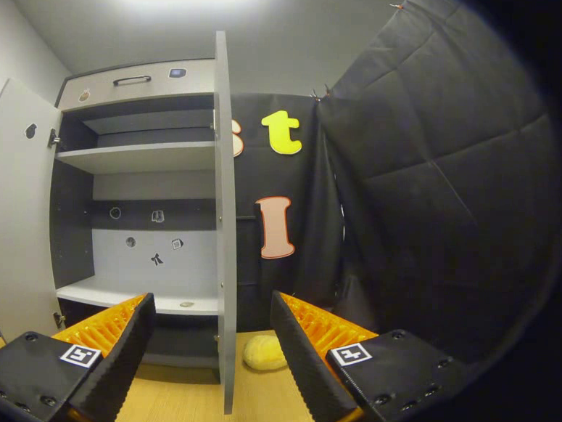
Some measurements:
1. I'd like the distance from the camera to the point at 43,208.
Around 33.1 cm
2. How far is the point at 254,231 from me, looking through this camera?
Around 103.0 cm
3. The point at 138,96 or the point at 88,63, farther from camera?
The point at 88,63
4. Can you tell how far the point at 405,272 is from the camera?
Around 71.3 cm
